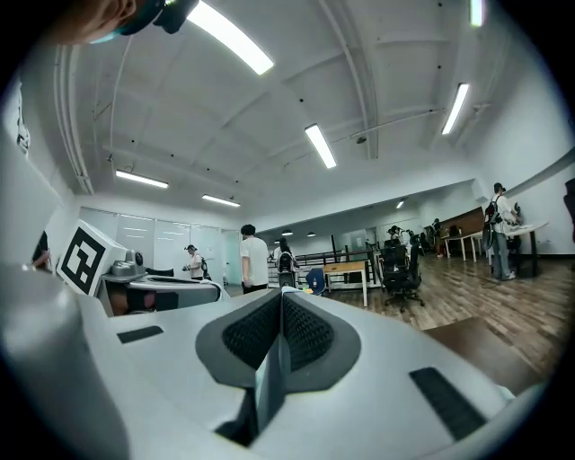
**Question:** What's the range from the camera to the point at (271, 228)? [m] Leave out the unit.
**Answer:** 4.82

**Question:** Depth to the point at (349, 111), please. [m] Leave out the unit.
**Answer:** 2.01

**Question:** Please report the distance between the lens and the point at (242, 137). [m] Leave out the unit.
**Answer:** 2.65

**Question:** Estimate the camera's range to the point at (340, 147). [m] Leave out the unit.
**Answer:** 2.96

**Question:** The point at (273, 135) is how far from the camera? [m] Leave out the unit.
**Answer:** 2.68

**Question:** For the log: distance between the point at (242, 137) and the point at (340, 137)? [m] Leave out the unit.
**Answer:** 2.24

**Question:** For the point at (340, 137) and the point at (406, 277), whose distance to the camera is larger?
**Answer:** point at (340, 137)

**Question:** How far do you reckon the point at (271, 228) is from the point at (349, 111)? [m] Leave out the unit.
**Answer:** 4.00

